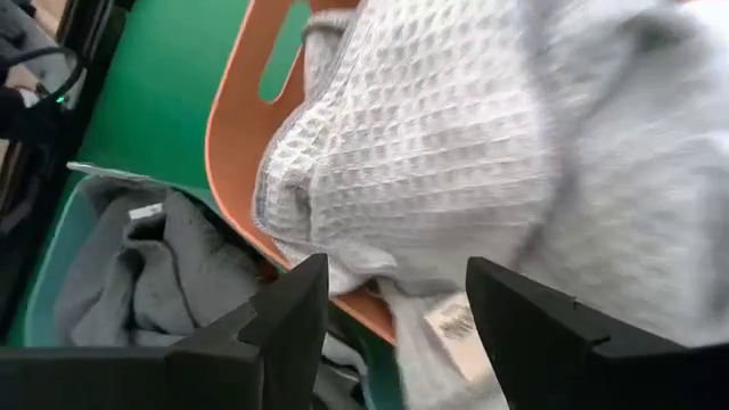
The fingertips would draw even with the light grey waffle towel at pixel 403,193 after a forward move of 28 millimetres.
